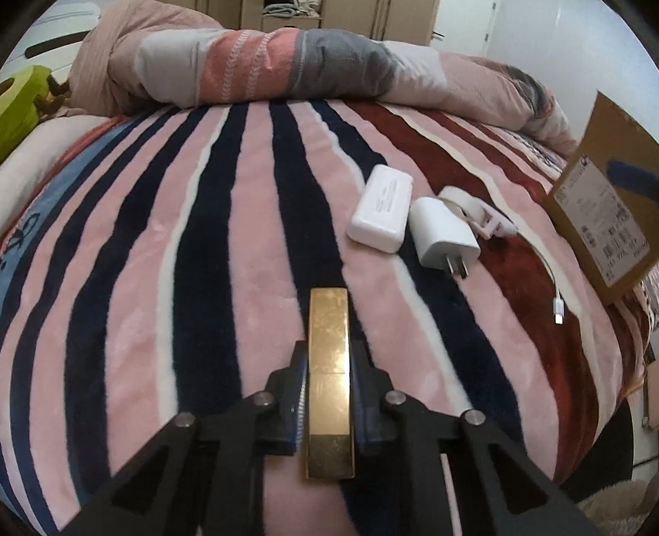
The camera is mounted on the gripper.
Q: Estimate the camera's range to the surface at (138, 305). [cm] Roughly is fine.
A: Approximately 11 centimetres.
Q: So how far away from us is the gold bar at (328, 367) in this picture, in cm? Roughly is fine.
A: About 10 centimetres from the camera.
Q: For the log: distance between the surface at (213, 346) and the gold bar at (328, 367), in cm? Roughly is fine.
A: 6 centimetres or so.
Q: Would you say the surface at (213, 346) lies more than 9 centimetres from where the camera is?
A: Yes
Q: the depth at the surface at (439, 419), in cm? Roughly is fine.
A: The depth is 7 centimetres.
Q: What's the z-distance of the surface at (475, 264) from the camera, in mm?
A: About 166 millimetres.
